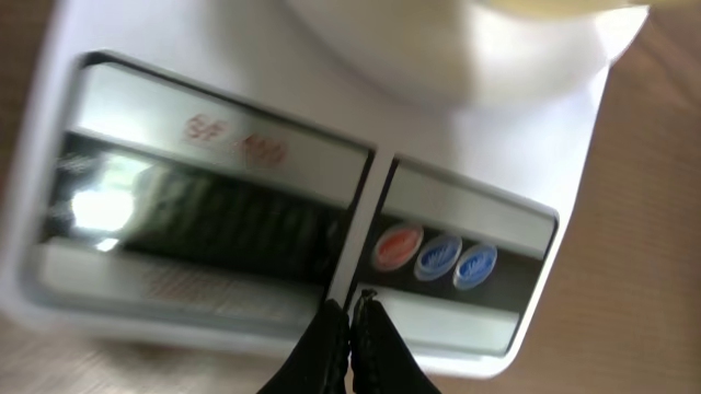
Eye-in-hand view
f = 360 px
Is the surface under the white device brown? Yes, the surface under it is brown.
What distance is the spot at x=211, y=185 from the camera at in mm? About 82mm
I'd like the distance from the camera to the dark display located at x=197, y=213. In mm, please. About 82mm
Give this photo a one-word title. Scale
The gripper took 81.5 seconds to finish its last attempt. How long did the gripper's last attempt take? It took 81.5 seconds.
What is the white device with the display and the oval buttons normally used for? weighing things
Tell me the distance from the viewpoint to the spot at x=467, y=100. In mm, please. About 93mm
